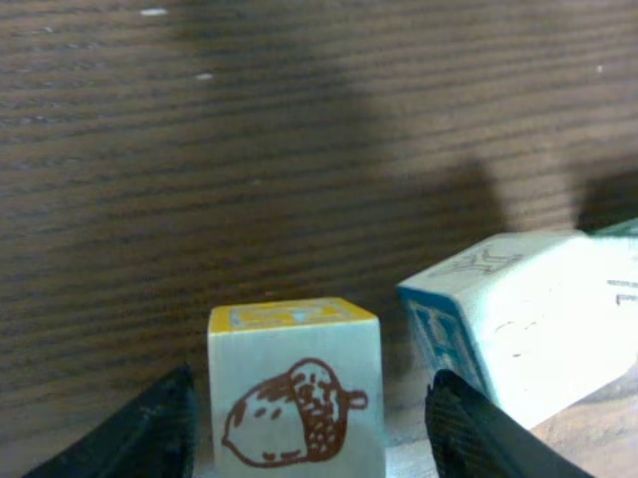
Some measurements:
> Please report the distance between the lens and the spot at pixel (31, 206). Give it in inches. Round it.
4 in.
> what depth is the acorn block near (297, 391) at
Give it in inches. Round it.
3 in.
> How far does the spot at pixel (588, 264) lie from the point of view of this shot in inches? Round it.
4 in.
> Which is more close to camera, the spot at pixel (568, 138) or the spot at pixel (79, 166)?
The spot at pixel (79, 166).
